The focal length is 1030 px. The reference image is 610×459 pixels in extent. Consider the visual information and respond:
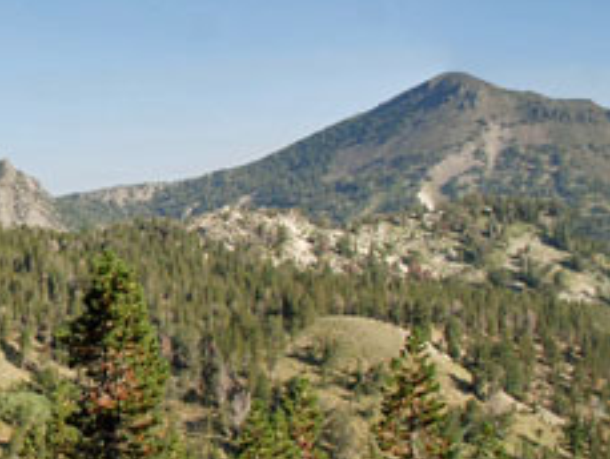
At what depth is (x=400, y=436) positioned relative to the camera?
48255 millimetres

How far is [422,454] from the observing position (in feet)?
161

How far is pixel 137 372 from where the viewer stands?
3551 cm

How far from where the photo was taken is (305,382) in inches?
2541

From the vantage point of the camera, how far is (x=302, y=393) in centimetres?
6590

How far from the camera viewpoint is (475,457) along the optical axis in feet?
156

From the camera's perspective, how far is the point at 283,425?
232 ft
